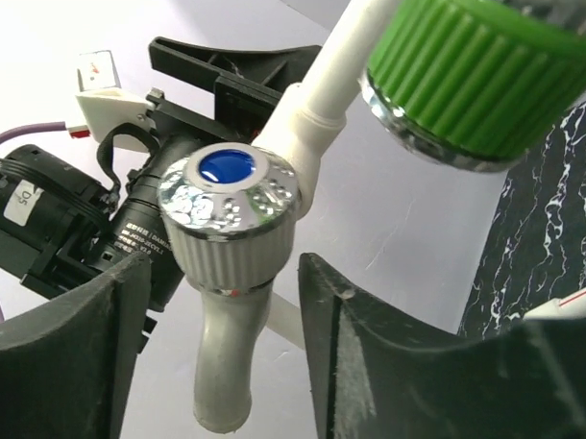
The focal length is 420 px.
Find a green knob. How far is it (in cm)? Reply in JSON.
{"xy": [482, 69], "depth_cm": 6.7}
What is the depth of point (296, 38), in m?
0.783
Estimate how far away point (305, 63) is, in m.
0.275
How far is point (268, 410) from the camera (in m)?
0.590
